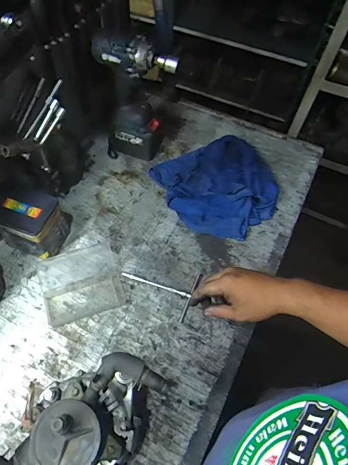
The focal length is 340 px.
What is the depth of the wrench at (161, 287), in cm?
73.7
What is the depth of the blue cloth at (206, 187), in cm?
80.7
